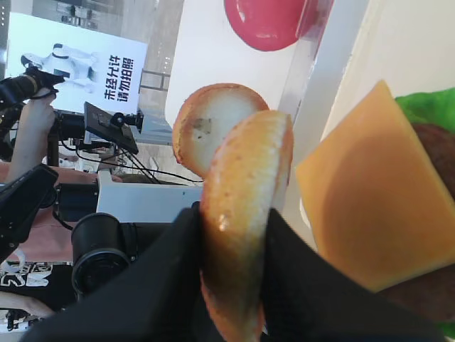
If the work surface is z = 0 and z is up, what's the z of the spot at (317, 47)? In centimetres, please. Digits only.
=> 2.6
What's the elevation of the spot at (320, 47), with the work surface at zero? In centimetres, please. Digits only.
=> 2.4
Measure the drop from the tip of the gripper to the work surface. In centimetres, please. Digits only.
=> 13.3
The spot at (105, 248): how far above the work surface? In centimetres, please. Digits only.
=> 13.4
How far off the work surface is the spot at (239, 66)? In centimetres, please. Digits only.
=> 0.0
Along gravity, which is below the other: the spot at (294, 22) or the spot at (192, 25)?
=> spot at (192, 25)
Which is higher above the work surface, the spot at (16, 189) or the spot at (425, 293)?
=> spot at (16, 189)
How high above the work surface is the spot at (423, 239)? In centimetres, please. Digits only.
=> 5.2
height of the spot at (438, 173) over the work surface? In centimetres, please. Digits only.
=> 4.8
